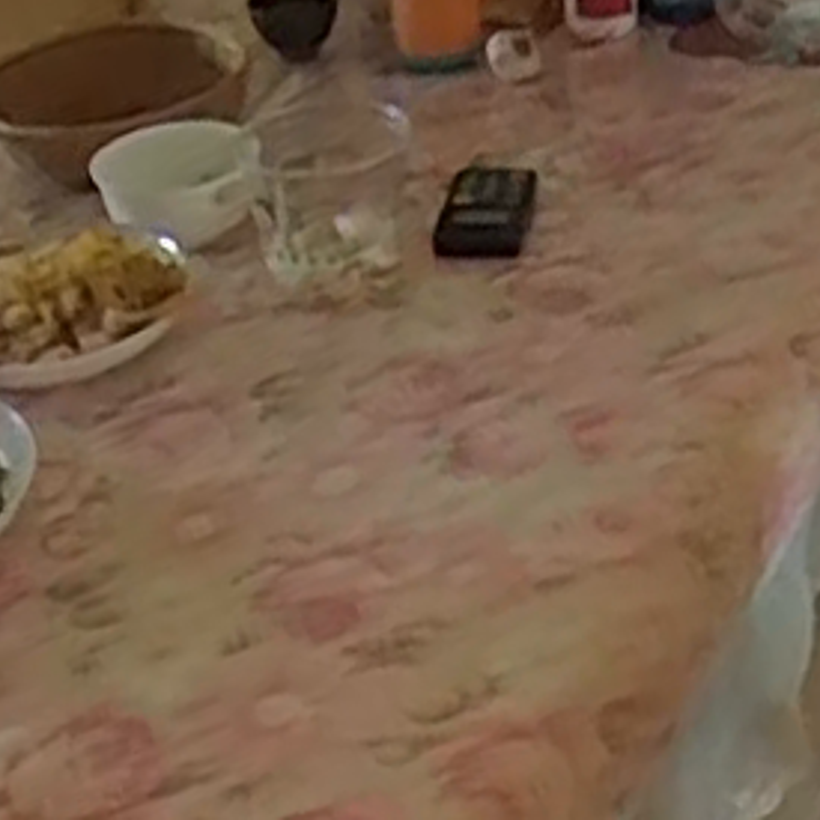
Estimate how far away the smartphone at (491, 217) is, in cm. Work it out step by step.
Edges: (439, 211), (534, 211)
Actual span across the view ≈ 7.0 cm
Span in the image = 534 - 439 = 95 px
Focal length ≈ 1700 px
Depth = focal length * actual span / span in the image = 1700 * 7.0 / 95 = 125.3 cm
